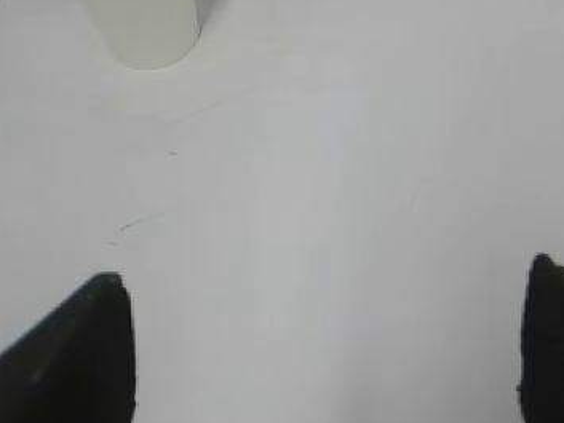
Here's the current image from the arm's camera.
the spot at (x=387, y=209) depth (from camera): 15.1 inches
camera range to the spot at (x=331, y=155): 15.9 inches
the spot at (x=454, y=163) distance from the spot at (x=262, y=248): 4.2 inches
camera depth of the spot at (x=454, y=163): 15.4 inches
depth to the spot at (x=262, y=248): 14.9 inches
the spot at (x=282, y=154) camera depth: 16.0 inches
